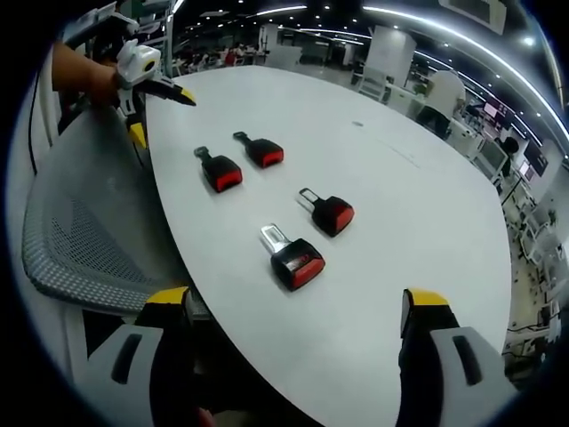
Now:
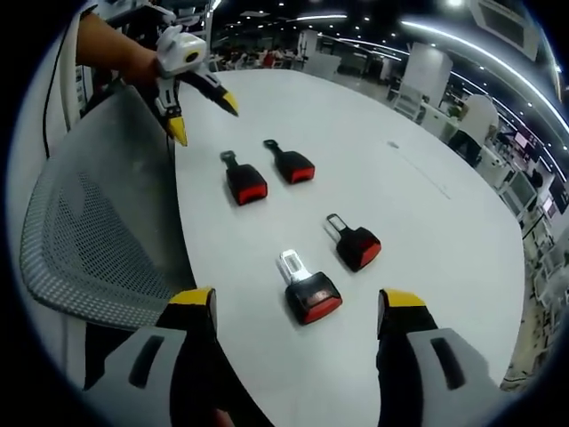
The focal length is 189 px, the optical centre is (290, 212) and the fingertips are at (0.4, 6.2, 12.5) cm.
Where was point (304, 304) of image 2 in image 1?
[290, 270]
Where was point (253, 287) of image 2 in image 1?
[240, 262]
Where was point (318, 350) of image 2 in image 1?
[309, 313]
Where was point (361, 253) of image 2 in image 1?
[335, 218]
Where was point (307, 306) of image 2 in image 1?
[293, 271]
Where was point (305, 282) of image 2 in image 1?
[288, 250]
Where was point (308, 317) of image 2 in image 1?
[295, 281]
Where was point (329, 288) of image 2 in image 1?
[311, 252]
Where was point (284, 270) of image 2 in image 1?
[267, 243]
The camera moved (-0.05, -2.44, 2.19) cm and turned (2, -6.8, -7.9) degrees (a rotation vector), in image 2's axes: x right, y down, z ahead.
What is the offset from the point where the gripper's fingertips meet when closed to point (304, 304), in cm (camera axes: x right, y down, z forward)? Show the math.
Same point in image 1: (290, 270)
Lens distortion: too large to triangulate
Estimated depth ≈ 17.2 cm
Right of the camera ≈ 1.4 cm
Down from the camera ≈ 9.2 cm
Offset = (right, down, depth) − fingertips = (1.4, 9.2, 17.2) − (0.4, 6.2, 12.5) = (1.0, 3.0, 4.7) cm
Between the fingers? no
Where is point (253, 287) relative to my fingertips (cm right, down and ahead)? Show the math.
Same point in image 1: (240, 262)
Lens distortion: too large to triangulate
Estimated depth ≈ 19.9 cm
Right of the camera ≈ -4.1 cm
Down from the camera ≈ 8.5 cm
Offset = (right, down, depth) − fingertips = (-4.1, 8.5, 19.9) − (0.4, 6.2, 12.5) = (-4.5, 2.3, 7.4) cm
Between the fingers? no
